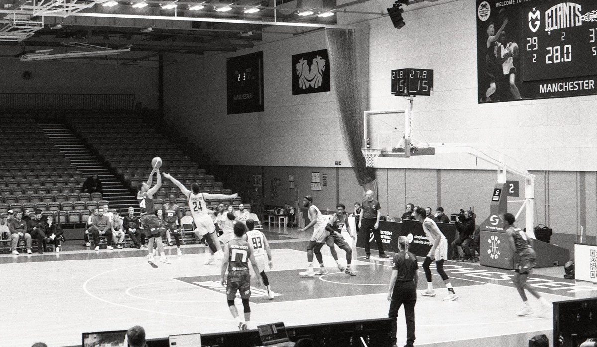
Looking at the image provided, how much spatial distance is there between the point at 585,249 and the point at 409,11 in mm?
10959

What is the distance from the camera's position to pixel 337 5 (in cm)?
2616

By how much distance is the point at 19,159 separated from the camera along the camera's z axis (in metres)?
29.9

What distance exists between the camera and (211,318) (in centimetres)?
1227

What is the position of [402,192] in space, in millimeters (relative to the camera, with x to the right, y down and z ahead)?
(3523, 651, 24781)

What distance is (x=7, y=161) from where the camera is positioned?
2933 cm

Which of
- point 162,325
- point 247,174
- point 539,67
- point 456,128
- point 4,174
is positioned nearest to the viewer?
point 162,325

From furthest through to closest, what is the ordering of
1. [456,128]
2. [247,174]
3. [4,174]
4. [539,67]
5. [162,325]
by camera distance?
[247,174], [4,174], [456,128], [539,67], [162,325]

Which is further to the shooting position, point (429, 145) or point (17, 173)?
point (17, 173)

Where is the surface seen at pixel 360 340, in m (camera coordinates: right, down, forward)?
(0.58, 1.55, 6.73)

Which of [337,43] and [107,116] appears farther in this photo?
[107,116]

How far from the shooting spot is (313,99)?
28578mm

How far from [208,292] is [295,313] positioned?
2941 millimetres

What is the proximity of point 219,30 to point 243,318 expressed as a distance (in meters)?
18.2

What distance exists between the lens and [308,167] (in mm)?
29422

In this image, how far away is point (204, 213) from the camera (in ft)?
56.8

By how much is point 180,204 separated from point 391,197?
7.97 metres

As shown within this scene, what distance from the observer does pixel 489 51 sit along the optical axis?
68.8 ft

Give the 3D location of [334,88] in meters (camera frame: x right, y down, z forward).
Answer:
(1.32, -3.12, 26.80)

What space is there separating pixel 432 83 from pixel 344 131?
6.81 meters

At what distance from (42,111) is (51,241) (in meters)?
15.4

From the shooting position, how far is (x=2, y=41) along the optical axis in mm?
30062

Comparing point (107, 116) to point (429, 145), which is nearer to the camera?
point (429, 145)
